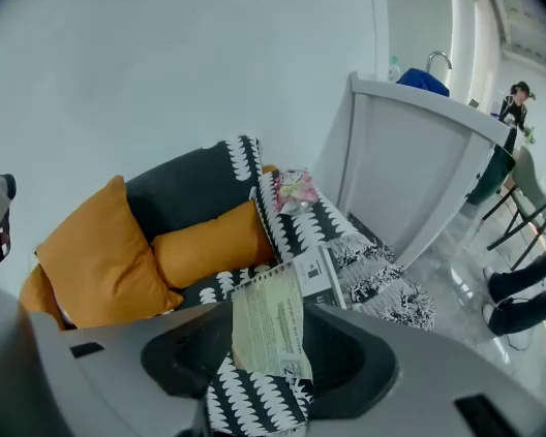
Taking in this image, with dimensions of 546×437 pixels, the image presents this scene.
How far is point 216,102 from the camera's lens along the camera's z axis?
1.183 ft

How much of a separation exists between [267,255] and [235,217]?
135 millimetres

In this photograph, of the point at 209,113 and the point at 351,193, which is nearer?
the point at 209,113

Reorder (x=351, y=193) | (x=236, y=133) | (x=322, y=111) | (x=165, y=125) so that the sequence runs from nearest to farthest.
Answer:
(x=165, y=125) < (x=236, y=133) < (x=322, y=111) < (x=351, y=193)

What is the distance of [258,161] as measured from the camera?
0.438 meters

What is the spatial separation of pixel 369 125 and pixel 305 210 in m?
0.464

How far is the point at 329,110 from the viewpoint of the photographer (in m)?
0.484

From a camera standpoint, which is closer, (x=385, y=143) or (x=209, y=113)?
(x=209, y=113)

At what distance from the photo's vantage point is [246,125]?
432 mm

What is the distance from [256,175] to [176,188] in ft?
0.761

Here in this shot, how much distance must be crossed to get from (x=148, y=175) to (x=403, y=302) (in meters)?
0.610

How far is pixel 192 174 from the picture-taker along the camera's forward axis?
1.286 feet

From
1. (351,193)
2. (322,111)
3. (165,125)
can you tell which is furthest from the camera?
(351,193)

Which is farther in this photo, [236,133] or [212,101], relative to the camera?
[236,133]

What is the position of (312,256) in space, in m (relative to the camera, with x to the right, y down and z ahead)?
(0.056, 0.054, 0.213)

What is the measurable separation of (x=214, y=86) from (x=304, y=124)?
12.11 inches

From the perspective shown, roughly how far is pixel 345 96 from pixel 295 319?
0.688 meters

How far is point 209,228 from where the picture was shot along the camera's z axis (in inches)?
15.82

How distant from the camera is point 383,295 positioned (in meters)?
0.169

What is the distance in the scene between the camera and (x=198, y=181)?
0.401 m

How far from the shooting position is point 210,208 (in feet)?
1.419

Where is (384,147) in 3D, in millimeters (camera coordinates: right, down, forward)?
(388, -252, 461)

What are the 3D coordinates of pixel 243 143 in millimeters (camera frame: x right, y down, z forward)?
(-81, -212, 411)
